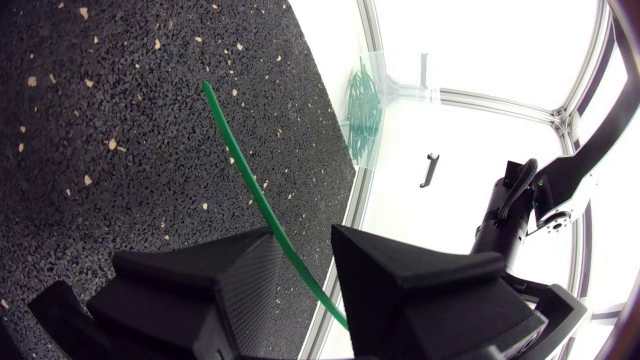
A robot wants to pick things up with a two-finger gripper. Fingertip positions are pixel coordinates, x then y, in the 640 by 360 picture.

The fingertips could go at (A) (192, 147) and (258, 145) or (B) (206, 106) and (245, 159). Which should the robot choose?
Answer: A

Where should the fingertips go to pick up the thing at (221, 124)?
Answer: [[191, 131], [245, 131]]

